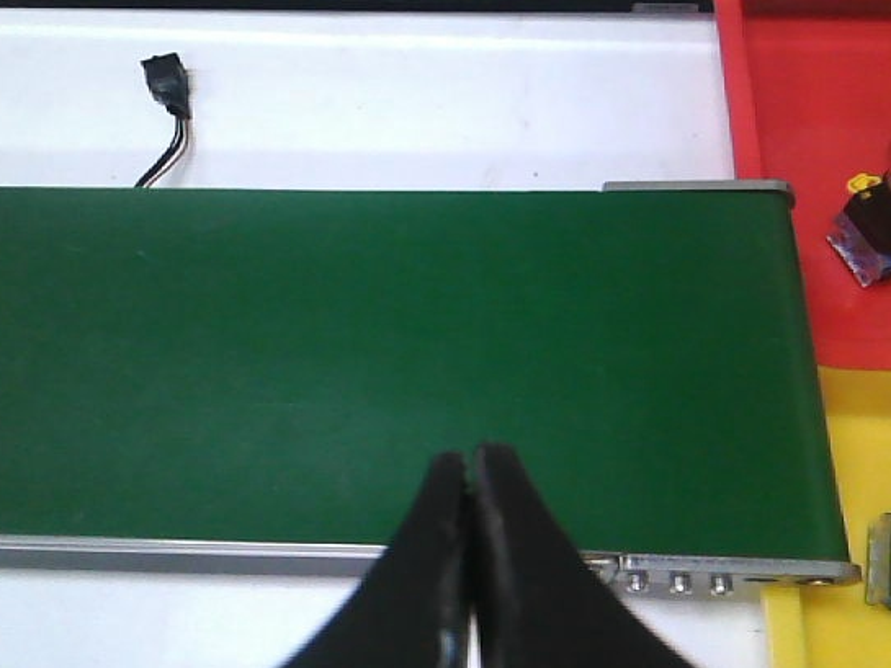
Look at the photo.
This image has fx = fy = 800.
Along the horizontal axis, is the end effector right of the red tray at (849, 46)?
A. No
B. Yes
A.

Would the fingertips undershoot the red tray at (849, 46) if the gripper advanced 0.2 metres?
A. No
B. Yes
B.

